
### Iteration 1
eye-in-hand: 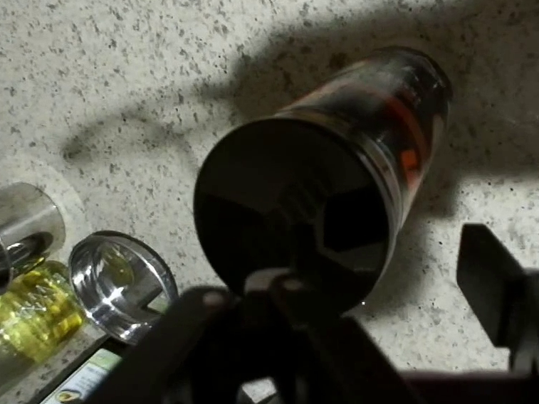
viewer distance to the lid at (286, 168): 17.9 cm

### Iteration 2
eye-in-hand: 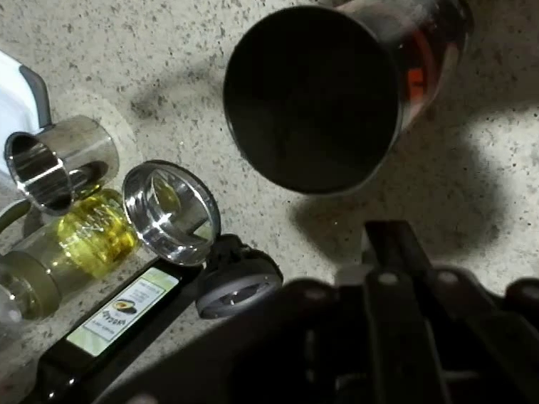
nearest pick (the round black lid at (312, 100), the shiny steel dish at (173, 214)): The round black lid
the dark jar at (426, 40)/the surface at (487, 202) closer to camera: The dark jar at (426, 40)
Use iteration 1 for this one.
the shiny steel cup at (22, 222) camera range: 55.7 cm
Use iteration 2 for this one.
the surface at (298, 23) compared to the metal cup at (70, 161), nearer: The surface at (298, 23)
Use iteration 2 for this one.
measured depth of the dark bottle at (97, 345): 53.4 cm
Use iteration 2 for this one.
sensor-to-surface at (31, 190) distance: 62.1 cm
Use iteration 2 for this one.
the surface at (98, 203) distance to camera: 65.0 cm
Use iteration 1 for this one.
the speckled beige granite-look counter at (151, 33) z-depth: 44.5 cm
